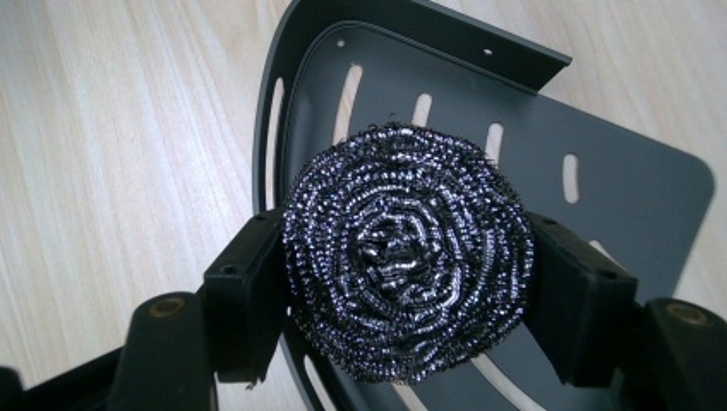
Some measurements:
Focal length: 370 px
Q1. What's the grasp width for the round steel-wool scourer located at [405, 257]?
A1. Something like 47 millimetres.

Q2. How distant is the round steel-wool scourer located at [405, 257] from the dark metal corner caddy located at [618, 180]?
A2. 177 millimetres or so.

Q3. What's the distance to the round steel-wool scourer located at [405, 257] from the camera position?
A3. Looks like 64 millimetres.

